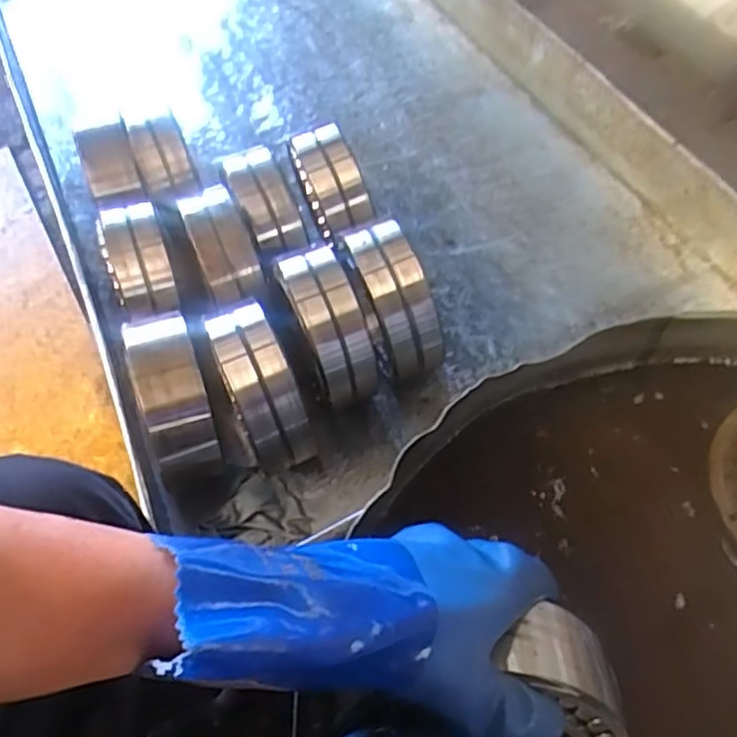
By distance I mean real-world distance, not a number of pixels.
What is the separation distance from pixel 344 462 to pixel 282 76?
666mm

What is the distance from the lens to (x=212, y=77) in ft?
3.535

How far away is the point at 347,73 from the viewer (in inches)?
41.53

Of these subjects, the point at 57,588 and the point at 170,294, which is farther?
the point at 170,294

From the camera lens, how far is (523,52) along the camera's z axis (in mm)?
971

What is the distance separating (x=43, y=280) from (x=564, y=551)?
0.876 metres

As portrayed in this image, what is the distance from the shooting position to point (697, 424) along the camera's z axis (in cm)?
50.6

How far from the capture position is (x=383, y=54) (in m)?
1.062

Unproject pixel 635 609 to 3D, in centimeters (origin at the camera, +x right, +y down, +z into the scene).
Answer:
(17.7, 15.9, 44.0)

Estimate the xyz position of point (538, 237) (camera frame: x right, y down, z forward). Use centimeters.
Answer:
(22.0, -17.0, 86.3)

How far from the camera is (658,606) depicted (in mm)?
439

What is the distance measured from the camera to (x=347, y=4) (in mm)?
1137

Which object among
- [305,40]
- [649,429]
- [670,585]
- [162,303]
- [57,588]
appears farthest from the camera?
[305,40]

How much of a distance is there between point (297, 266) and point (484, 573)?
41.5cm

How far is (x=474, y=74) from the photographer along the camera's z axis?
3.366 feet

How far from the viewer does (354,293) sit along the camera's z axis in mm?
684

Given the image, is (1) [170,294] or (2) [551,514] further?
(1) [170,294]

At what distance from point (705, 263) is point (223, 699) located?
0.723 meters

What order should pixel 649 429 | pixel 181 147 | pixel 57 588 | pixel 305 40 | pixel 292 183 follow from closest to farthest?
pixel 57 588 < pixel 649 429 < pixel 181 147 < pixel 292 183 < pixel 305 40

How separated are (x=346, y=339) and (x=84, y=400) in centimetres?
44.1

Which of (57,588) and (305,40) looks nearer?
(57,588)

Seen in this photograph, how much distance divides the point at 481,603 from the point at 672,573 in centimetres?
19.0

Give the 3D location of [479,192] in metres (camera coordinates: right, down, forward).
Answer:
(0.152, -0.240, 0.910)
